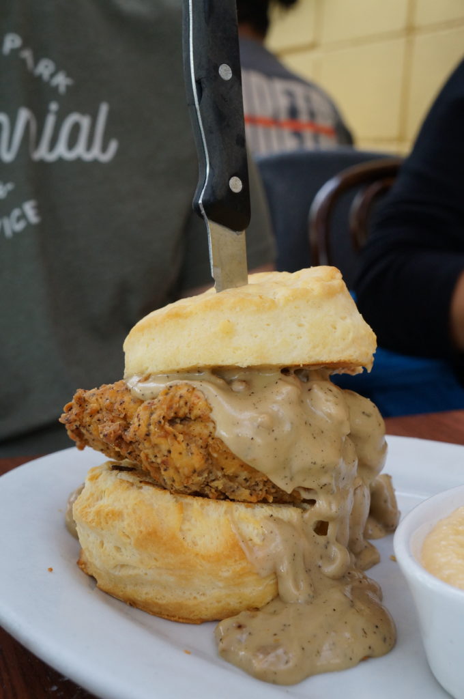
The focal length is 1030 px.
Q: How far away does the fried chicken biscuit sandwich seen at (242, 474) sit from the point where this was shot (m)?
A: 0.356 m.
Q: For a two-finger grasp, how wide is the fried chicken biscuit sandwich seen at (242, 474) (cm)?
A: 10.7 cm.
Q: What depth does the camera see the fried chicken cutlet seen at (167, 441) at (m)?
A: 0.350 m.
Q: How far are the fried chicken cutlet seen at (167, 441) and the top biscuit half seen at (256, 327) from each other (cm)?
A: 4.9 cm.
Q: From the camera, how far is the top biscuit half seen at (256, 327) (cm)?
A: 34.7 cm.
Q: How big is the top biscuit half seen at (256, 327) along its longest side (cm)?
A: 8.3 cm.
